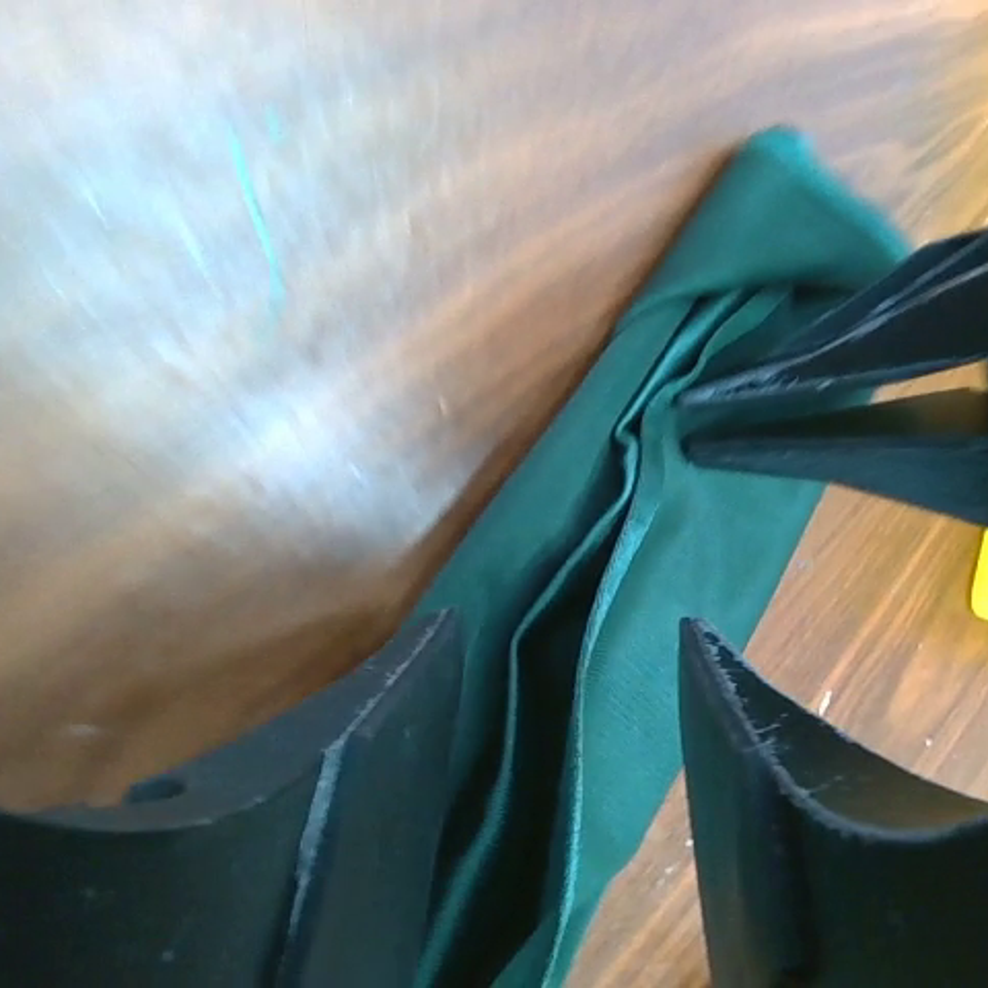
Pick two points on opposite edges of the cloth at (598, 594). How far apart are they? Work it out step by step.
Actual span ~ 20.4 cm
Opposite edges: (436, 899), (824, 171)
Apparent span = sqrt((824 - 436)**2 + (899 - 171)**2) = 825 px
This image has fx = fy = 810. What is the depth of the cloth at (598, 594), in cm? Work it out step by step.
Depth = focal length * actual span / apparent span = 810 * 20.4 / 825 = 20.0 cm
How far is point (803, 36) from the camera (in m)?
0.238
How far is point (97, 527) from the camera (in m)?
0.130
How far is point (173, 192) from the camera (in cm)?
13.2
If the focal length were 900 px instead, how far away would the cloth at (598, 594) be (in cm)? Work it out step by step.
Depth = focal length * actual span / apparent span = 900 * 20.4 / 825 = 22.3 cm
